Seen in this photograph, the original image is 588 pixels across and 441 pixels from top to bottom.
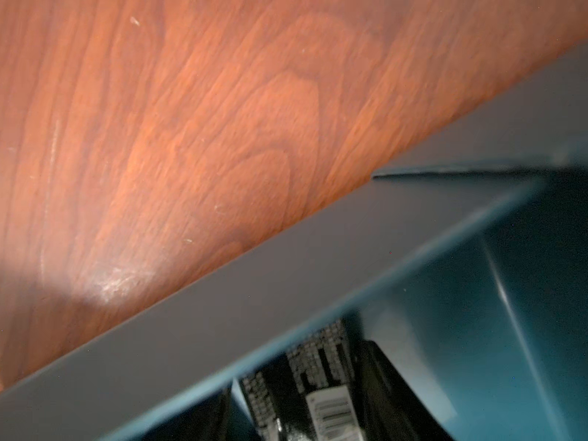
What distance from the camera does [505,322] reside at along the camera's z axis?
0.336 ft

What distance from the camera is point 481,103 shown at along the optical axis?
0.094m

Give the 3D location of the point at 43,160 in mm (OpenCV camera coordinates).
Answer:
(-88, -20, 89)

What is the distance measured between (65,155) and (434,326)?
15.1 cm

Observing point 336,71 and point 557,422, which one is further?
point 557,422

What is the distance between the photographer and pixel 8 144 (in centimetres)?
8.7

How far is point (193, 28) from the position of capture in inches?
3.35

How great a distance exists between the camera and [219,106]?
0.294 ft

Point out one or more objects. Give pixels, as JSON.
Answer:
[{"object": "barcoded packet", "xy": [319, 384]}]

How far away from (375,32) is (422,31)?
0.018 meters

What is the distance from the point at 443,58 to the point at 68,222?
0.493 feet

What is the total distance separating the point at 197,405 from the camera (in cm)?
6.7

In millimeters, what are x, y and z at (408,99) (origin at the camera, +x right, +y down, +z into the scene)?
(44, -43, 93)

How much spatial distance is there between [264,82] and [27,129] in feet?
0.272

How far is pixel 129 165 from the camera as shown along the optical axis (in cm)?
9.1

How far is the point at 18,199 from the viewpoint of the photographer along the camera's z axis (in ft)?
0.295
